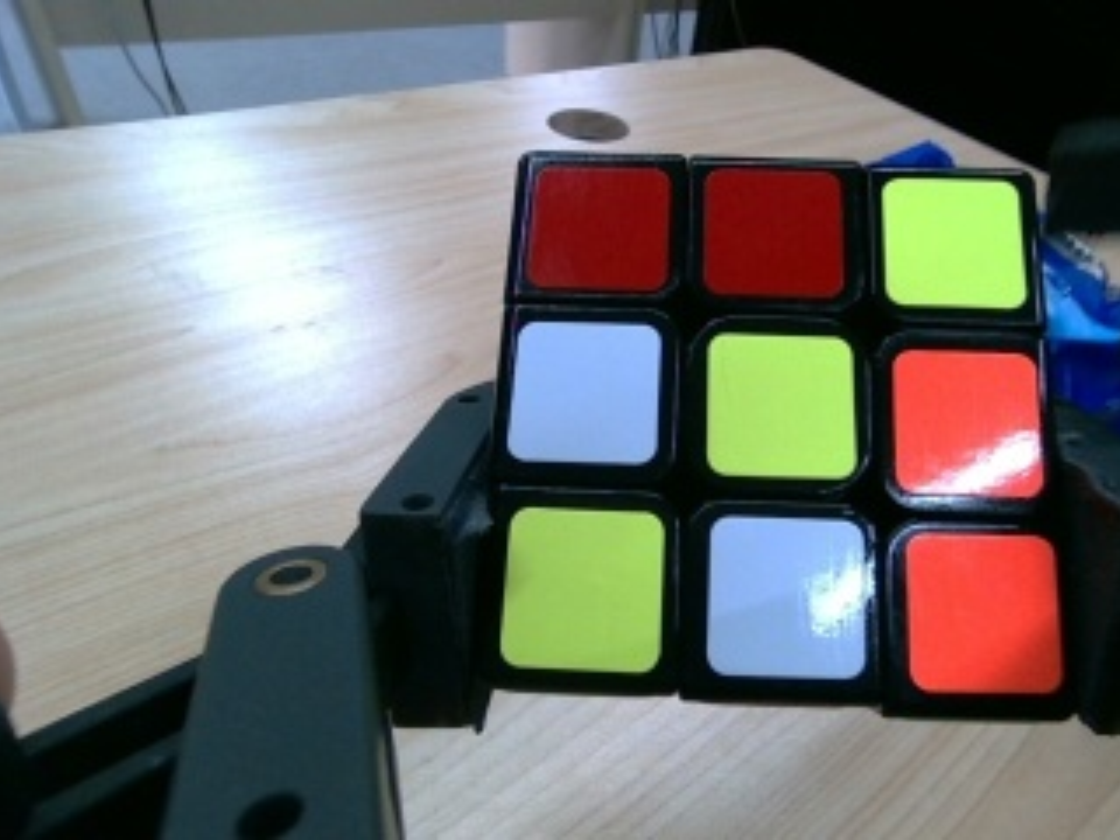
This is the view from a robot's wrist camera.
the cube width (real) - 1.7cm
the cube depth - 8.6cm
